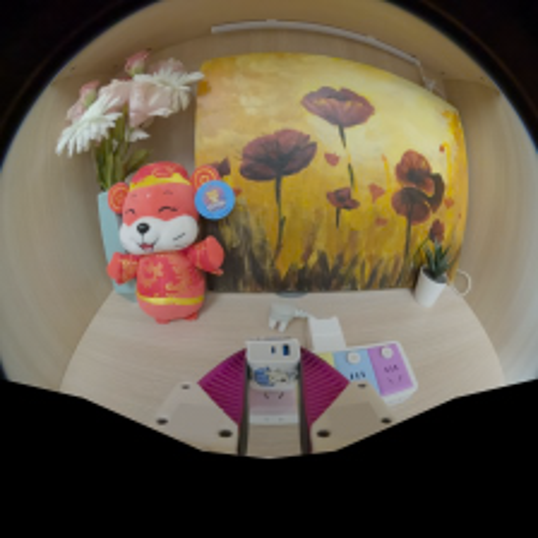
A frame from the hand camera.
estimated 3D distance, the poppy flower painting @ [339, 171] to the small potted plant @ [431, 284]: 23.1 cm.
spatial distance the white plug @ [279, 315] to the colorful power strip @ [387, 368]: 14.6 cm.
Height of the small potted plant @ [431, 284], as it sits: 9.3 cm.
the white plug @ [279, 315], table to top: 3.9 cm.
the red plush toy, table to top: 21.0 cm.
